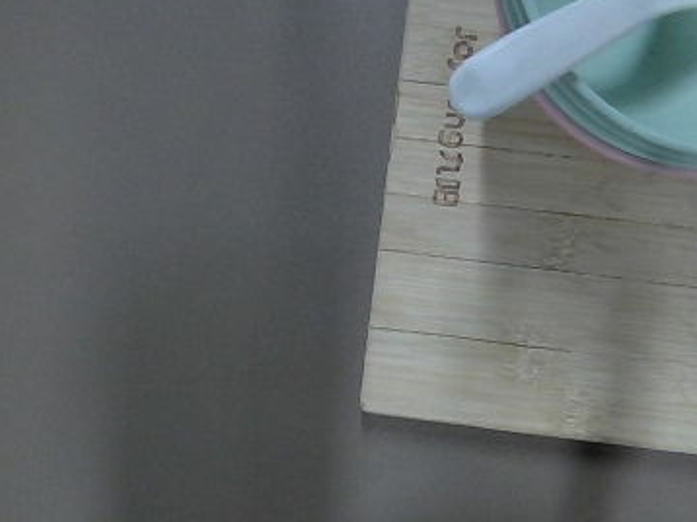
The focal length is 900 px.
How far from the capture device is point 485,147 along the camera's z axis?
0.36m

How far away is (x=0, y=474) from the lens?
0.38 m

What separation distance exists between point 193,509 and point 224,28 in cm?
19.7

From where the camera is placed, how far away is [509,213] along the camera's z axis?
35.5cm

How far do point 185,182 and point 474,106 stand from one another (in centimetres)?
16.5

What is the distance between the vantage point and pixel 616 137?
27.2cm

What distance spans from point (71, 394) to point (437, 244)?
0.531 ft

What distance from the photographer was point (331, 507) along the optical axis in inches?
14.20

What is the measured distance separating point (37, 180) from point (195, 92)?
0.07 meters

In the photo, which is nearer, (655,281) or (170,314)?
(655,281)

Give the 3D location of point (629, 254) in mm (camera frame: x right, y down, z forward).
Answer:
(111, -3, 350)

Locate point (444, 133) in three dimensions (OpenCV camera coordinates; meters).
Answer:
(0.039, -0.051, 0.360)

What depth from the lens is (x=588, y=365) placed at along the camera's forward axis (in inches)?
13.72

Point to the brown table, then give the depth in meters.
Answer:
(74, 326), 0.377 meters

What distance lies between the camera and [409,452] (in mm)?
359

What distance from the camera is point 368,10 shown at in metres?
0.37

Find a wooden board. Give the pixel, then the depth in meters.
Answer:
(696, 326), 0.345 meters

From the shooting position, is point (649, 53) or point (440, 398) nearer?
point (649, 53)
